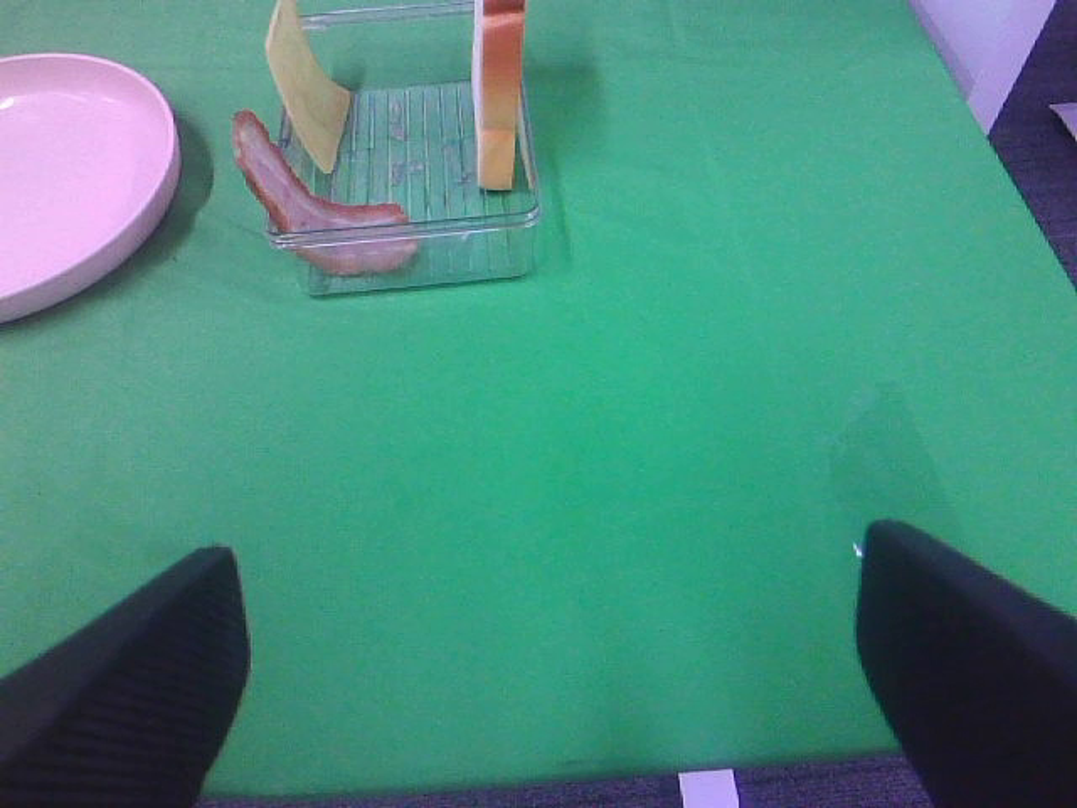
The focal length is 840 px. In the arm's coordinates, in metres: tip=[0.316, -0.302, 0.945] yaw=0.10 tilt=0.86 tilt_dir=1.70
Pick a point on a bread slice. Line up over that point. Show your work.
Bread slice: pixel (488, 76)
Going straight down, the gripper lands at: (544, 742)
Error right in the picture ~ -0.024 m
Error up in the picture ~ 0.302 m
Picture right, in the arm's axes = (cos(yaw), sin(yaw)) = (cos(0.10), sin(0.10)) = (0.995, 0.100)
Picture up, in the arm's axes = (-sin(yaw), cos(yaw)) = (-0.100, 0.995)
Move = error right * picture right + error up * picture up = -0.024 * (0.995, 0.100) + 0.302 * (-0.100, 0.995) = (-0.054, 0.298) m
Goal = tip + move = (0.316, -0.302) + (-0.054, 0.298) = (0.262, -0.004) m
Length of the move = sqrt((-0.054)**2 + 0.298**2) = 0.303 m
Lined up to begin with (within 0.02 m)? 0.303 >= 0.02, so no
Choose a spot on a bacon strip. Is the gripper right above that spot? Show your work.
Bacon strip: pixel (293, 209)
Going straight down, the gripper lands at: (544, 742)
Error right in the picture ~ -0.120 m
Error up in the picture ~ 0.242 m
Picture right, in the arm's axes = (cos(yaw), sin(yaw)) = (cos(0.10), sin(0.10)) = (0.995, 0.100)
Picture up, in the arm's axes = (-sin(yaw), cos(yaw)) = (-0.100, 0.995)
Move = error right * picture right + error up * picture up = -0.120 * (0.995, 0.100) + 0.242 * (-0.100, 0.995) = (-0.144, 0.229) m
Goal = tip + move = (0.316, -0.302) + (-0.144, 0.229) = (0.172, -0.073) m
Length of the move = sqrt((-0.144)**2 + 0.229**2) = 0.271 m
Lined up (within 0.02 m)? 0.271 >= 0.02, so no
